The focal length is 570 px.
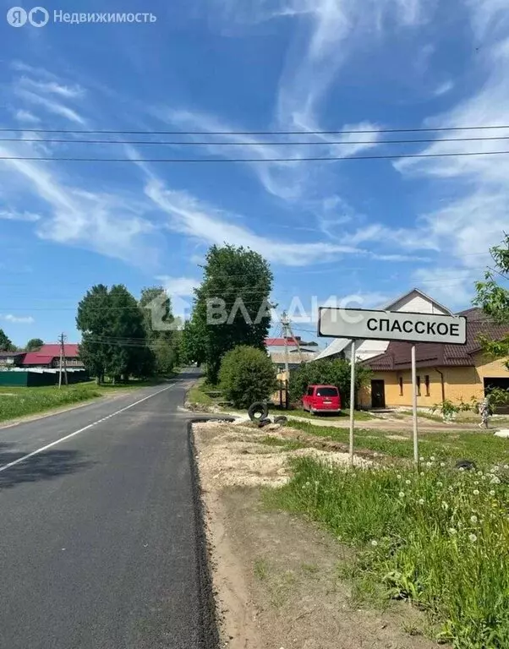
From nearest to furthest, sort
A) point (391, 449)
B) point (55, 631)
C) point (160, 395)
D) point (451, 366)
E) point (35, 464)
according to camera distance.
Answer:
1. point (55, 631)
2. point (35, 464)
3. point (391, 449)
4. point (451, 366)
5. point (160, 395)

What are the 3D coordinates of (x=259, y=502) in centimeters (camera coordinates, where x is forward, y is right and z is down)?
(841, 8, 262)

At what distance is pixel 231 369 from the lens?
35.3m

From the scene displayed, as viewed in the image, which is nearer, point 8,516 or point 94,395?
point 8,516

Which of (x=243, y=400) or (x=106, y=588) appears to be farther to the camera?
(x=243, y=400)

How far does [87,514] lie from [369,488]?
3656 mm

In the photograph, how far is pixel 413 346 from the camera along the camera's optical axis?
845cm

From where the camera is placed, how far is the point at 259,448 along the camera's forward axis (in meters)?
15.2

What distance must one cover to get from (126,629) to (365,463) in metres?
7.55

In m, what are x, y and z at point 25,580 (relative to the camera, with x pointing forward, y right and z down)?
(4.91, -1.97, 2.20)

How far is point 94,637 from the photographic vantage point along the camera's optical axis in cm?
385

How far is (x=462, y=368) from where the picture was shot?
103ft

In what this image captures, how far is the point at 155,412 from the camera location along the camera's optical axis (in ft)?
101

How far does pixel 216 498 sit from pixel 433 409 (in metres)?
3.89

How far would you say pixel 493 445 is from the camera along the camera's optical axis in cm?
1705

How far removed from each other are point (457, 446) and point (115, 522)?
12.3 meters

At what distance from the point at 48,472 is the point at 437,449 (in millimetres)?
9101

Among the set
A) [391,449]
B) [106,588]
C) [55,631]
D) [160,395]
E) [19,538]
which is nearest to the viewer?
[55,631]

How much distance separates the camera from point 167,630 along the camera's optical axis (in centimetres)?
398

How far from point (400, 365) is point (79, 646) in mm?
36855

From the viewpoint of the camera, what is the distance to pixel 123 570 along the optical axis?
5.23 meters

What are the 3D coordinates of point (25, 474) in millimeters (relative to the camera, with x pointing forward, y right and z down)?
(10664, -4265, 2799)

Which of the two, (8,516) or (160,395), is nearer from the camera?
(8,516)
